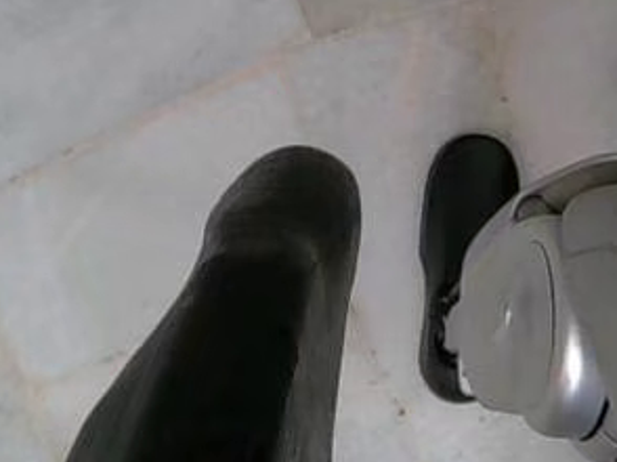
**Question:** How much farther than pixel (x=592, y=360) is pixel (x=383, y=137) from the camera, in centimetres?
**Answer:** Approx. 35.6 centimetres

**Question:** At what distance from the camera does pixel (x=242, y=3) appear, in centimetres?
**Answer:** Approx. 62.4 centimetres

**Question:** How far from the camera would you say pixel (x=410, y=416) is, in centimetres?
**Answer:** Approx. 65.3 centimetres

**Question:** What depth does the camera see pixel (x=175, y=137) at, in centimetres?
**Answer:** Approx. 64.3 centimetres

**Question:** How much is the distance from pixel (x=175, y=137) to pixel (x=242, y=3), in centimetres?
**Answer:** Approx. 11.0 centimetres

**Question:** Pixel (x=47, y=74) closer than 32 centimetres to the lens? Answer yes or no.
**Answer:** No

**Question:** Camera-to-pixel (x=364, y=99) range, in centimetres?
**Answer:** Approx. 62.5 centimetres

